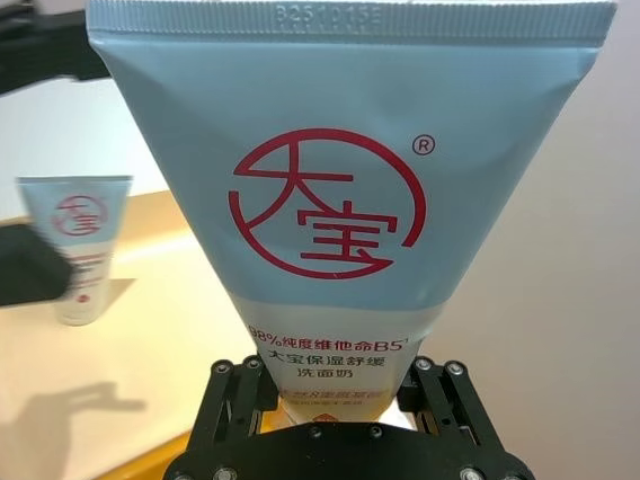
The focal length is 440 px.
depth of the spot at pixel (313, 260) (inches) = 3.7
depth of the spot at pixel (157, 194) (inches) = 18.8
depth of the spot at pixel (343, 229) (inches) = 3.4
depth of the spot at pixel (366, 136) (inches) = 2.8
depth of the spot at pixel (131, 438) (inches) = 14.8
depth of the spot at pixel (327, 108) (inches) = 2.7
